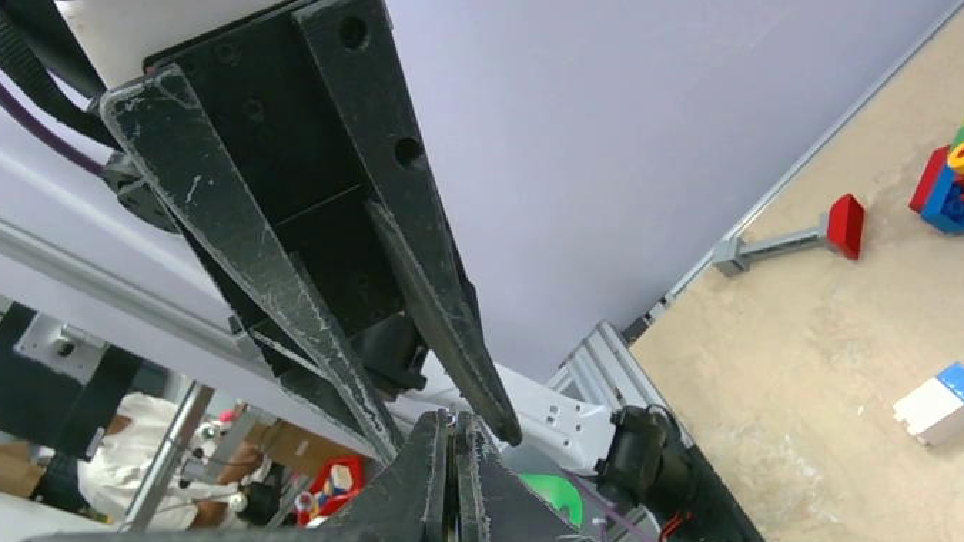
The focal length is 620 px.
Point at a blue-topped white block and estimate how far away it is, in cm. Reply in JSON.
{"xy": [949, 404], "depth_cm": 48.0}
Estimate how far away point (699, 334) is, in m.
0.758
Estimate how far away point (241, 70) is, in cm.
15.8
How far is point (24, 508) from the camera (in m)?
2.535
